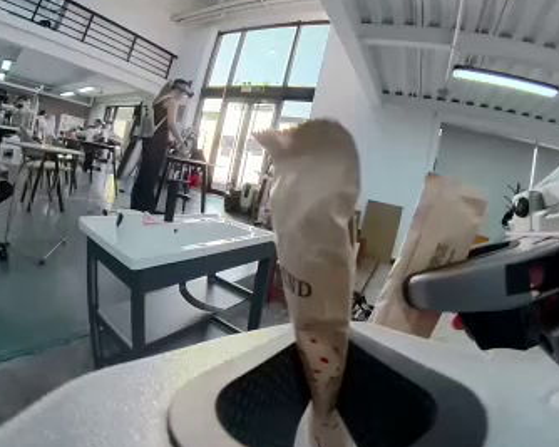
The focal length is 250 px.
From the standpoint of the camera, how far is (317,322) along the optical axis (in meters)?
0.09

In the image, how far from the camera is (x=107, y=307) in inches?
36.46

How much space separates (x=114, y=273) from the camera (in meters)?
0.72

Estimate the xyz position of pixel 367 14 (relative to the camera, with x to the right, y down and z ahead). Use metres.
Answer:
(0.814, -2.110, 1.945)

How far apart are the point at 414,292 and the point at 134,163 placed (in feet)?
9.16

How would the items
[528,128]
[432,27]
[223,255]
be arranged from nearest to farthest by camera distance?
[223,255], [432,27], [528,128]

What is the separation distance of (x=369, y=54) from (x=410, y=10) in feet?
2.70

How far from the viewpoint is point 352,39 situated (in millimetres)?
2112

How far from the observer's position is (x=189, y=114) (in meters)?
5.78

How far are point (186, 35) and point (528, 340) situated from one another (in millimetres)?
8052

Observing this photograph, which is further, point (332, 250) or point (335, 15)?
point (335, 15)

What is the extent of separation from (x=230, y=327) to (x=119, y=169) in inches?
76.64

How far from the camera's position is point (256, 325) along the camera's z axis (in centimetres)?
128.9

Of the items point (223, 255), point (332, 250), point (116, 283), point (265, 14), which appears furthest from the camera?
point (265, 14)

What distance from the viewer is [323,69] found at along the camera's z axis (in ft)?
13.69

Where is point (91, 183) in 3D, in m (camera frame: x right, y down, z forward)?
(-3.179, -0.603, 3.848)

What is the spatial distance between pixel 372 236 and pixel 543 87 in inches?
124.26

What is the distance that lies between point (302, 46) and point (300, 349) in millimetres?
5915

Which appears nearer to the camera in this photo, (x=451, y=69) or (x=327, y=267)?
(x=327, y=267)

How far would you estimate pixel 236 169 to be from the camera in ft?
17.77

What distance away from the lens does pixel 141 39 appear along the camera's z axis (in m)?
5.05

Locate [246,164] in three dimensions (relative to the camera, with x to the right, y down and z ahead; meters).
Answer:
(-0.714, -1.240, 5.341)
